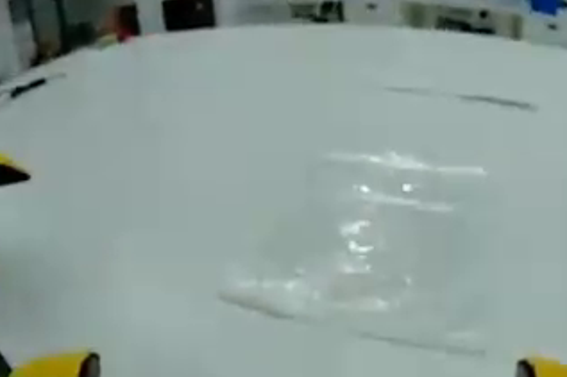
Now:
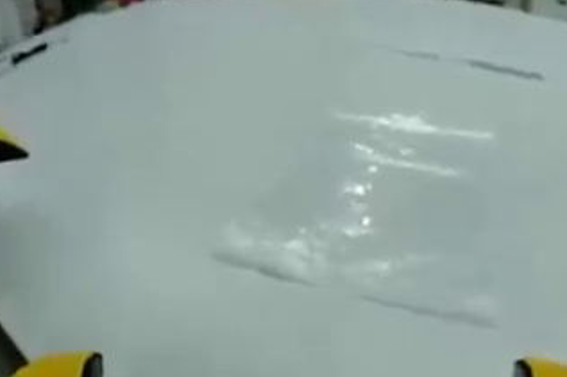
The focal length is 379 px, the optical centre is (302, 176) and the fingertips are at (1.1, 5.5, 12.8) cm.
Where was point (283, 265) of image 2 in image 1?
[282, 302]
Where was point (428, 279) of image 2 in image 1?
[425, 312]
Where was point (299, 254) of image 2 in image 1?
[299, 292]
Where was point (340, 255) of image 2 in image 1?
[338, 292]
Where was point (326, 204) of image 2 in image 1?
[324, 242]
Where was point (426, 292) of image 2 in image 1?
[424, 324]
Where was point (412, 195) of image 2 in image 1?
[409, 231]
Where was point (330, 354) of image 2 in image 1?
out of view
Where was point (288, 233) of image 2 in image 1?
[287, 271]
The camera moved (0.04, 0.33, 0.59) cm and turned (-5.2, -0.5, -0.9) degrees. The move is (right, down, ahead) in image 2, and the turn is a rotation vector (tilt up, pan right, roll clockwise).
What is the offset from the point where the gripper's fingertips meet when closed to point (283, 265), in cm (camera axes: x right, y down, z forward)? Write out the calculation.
Match in image 1: (282, 302)
Lens distortion: small
Corrected for the turn = (282, 302) rotated by (5.2, 0.5, 0.9) degrees = (284, 264)
Parallax in x = 284 - 283 = 1 px, too small to triangulate
Depth ~ 22.5 cm
Right of the camera = (x - centre x) * depth / focal length = (283 - 302) * 22.5 / 379 = -1.1 cm
Down from the camera = (y - centre y) * depth / focal length = (265 - 176) * 22.5 / 379 = 5.3 cm
From the fingertips = (right, down, depth) - fingertips = (-1.1, 5.3, 22.5) - (1.1, 5.5, 12.8) = (-2.2, -0.2, 9.7) cm
Would closing now pinch that exact spot? no
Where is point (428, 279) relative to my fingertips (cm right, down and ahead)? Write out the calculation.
Match in image 1: (425, 312)
Lens distortion: too large to triangulate
Depth ~ 20.7 cm
Right of the camera ~ 7.4 cm
Down from the camera ~ 6.1 cm
From the fingertips = (right, down, depth) - fingertips = (7.4, 6.1, 20.7) - (1.1, 5.5, 12.8) = (6.3, 0.6, 7.9) cm
Would closing now pinch that exact spot? no
